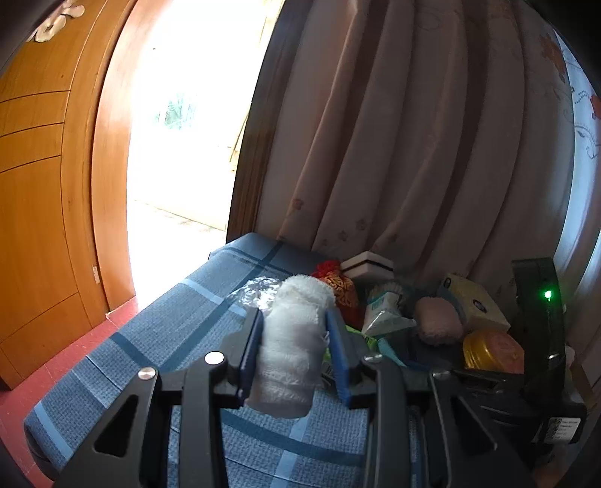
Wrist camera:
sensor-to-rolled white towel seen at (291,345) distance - 0.10 meters.
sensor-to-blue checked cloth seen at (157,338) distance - 0.16 meters.
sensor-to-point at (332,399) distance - 0.15 meters.
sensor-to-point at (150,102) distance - 1.96 meters.
